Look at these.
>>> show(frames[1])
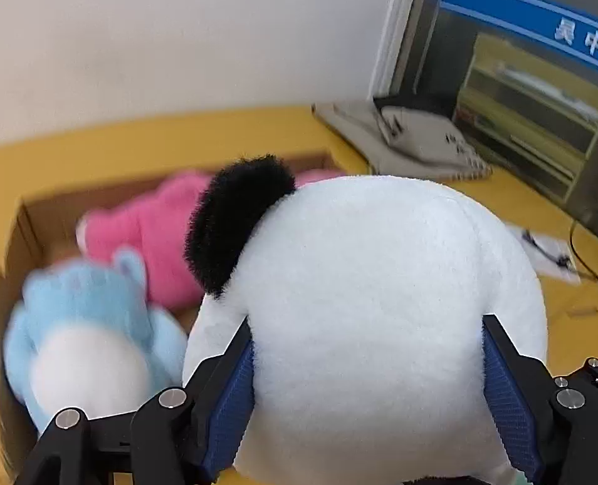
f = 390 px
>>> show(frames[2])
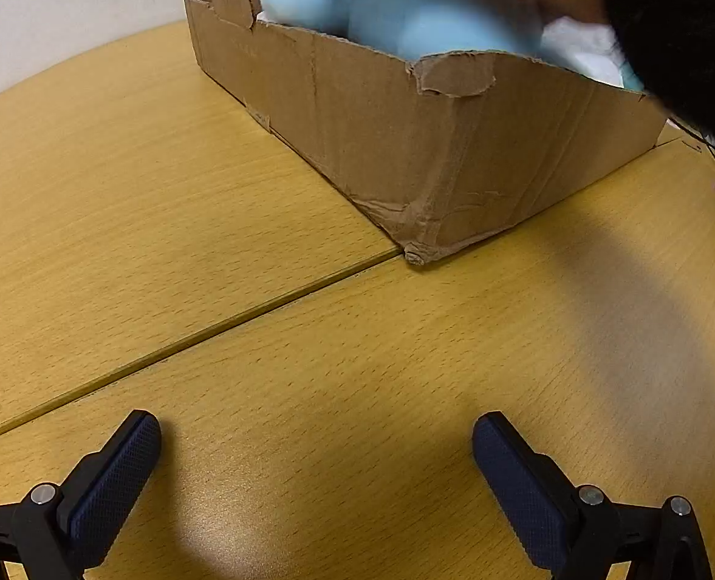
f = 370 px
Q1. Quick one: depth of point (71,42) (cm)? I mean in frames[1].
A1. 62.9cm

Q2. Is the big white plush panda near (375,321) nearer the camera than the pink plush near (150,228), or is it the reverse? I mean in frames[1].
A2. The big white plush panda

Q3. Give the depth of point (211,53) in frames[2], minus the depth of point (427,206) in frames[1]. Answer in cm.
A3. 11.5cm

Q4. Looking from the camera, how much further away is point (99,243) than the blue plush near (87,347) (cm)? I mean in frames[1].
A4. 15.4cm

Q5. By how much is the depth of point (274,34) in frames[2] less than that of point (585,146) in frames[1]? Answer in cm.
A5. 54.0cm

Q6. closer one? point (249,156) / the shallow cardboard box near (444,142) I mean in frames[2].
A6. The shallow cardboard box near (444,142)

